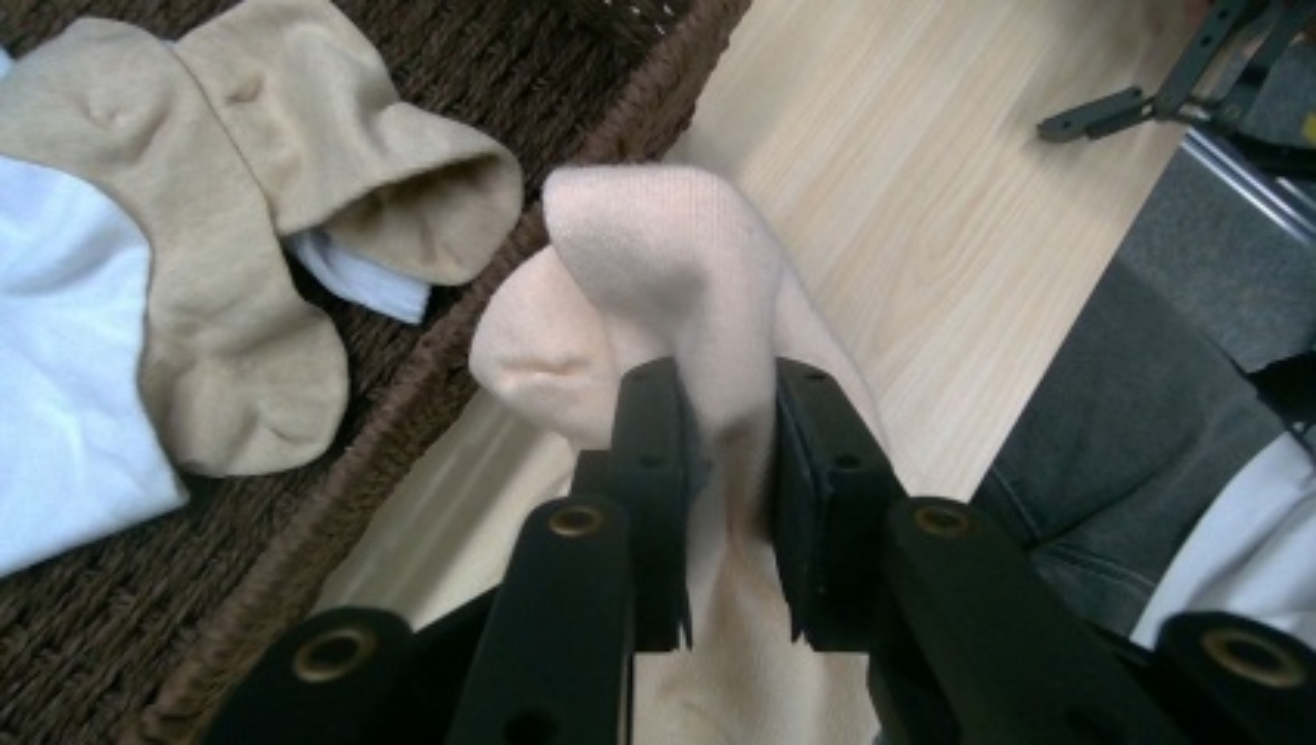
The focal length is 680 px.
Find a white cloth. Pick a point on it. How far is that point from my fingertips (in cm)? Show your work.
Where the fingertips would meet: pixel (715, 417), depth: about 11.4 cm
White cloth: pixel (63, 358), depth: about 21.0 cm
Ahead = object depth - fingertip depth = 21.0 - 11.4 = 9.6 cm
Right of the fingertips: about -19.7 cm
Down from the fingertips: about -1.2 cm
Straight-line distance = sqrt(ahead^2 + right^2 + down^2) = sqrt(9.6^2 + (-19.7)^2 + (-1.2)^2) = 21.9 cm
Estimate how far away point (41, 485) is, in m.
0.208
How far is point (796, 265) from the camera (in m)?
0.285
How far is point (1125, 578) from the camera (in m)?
0.386
